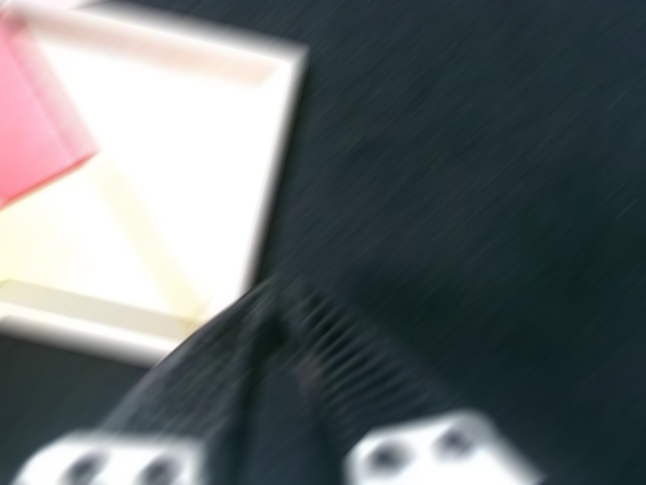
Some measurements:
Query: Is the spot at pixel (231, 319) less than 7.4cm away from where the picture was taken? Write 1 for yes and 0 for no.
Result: 0
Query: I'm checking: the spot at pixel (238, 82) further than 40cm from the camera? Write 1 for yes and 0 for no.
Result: 0
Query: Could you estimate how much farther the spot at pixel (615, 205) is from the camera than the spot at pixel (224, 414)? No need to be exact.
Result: 9cm.
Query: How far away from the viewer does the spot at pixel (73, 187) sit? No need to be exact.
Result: 17cm.
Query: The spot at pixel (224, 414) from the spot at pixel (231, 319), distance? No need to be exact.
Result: 3cm.
